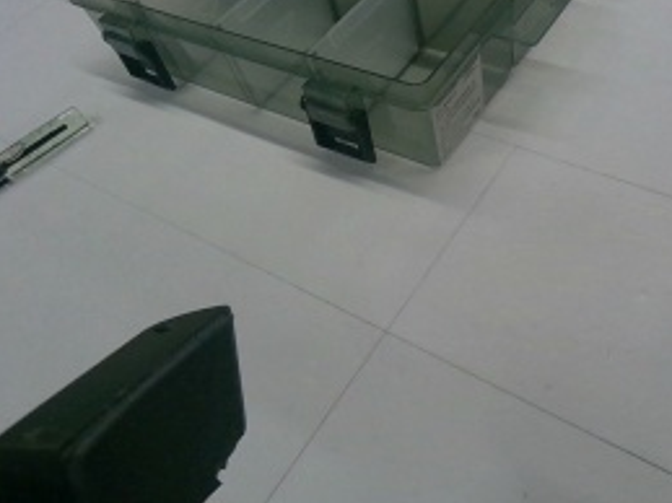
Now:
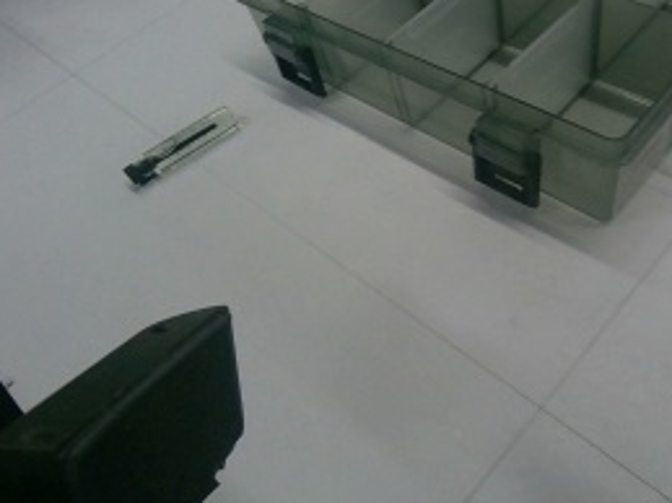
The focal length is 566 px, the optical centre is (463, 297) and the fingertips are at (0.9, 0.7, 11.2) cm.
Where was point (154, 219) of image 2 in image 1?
[9, 221]
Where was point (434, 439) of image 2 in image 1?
[292, 374]
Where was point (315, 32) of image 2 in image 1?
[151, 25]
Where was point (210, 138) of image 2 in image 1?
[62, 139]
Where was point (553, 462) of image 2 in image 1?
[399, 375]
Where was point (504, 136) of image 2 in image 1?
[329, 97]
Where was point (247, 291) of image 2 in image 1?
[110, 275]
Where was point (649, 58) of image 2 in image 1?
[462, 21]
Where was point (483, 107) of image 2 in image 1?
[308, 74]
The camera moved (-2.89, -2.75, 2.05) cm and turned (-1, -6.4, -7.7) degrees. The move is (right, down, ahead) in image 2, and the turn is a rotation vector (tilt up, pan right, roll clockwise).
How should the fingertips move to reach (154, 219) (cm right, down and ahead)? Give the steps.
In image 1: (9, 221)
Lens distortion: small
Without the rotation = (9, 221) rotated by (1, 6.4, 7.7) degrees = (117, 165)
Parallax in y = 165 - 219 = -54 px
Pixels from centre = 165 - 297 = -132 px
Depth = (focal length * move down - pixels from centre * move ahead) / parallax = (566 * (-2.75) - (-132) * 2.05) / (-54) = (-1556.5 - (-270.6)) / (-54) = -1285.9 / (-54) = 23.8 cm
Right of the camera ~ -13.1 cm
Down from the camera ~ -3.3 cm
From the fingertips = (right, down, depth) - fingertips = (-13.1, -3.3, 23.8) - (0.9, 0.7, 11.2) = (-14.0, -4.0, 12.6) cm
Between the fingers? no
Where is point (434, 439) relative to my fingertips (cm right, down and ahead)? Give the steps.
In image 1: (292, 374)
Lens distortion: small
Without the rotation = (292, 374) rotated by (1, 6.4, 7.7) degrees = (351, 343)
Parallax in y = 343 - 439 = -96 px
Pixels from centre = 343 - 297 = 46 px
Depth = (focal length * move down - pixels from centre * move ahead) / parallax = (566 * (-2.75) - 46 * 2.05) / (-96) = (-1556.5 - 94.3) / (-96) = -1650.8 / (-96) = 17.2 cm
Right of the camera = (x - centre x) * depth / focal length = (434 - 463) * 17.2 / 566 = -0.9 cm
Down from the camera = (y - centre y) * depth / focal length = (439 - 297) * 17.2 / 566 = 4.3 cm
From the fingertips = (right, down, depth) - fingertips = (-0.9, 4.3, 17.2) - (0.9, 0.7, 11.2) = (-1.8, 3.6, 6.0) cm
Between the fingers? no
